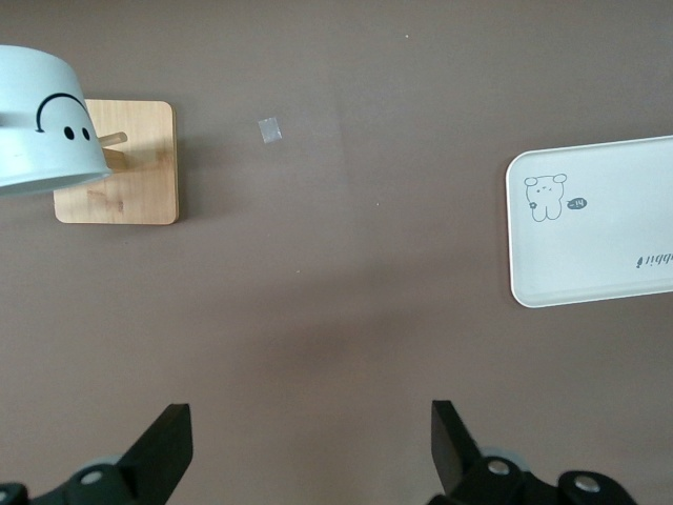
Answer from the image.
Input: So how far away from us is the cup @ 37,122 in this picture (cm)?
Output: Close to 27.1 cm.
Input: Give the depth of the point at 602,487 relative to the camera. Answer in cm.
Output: The camera is 9.2 cm from the point at 602,487.
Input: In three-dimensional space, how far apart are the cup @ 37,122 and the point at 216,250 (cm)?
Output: It comes to 30.9 cm.
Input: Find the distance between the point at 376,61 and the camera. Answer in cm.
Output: Estimated at 53.3 cm.
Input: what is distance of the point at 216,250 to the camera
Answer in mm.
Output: Somewhere near 568 mm.
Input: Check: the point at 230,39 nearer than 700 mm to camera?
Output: Yes
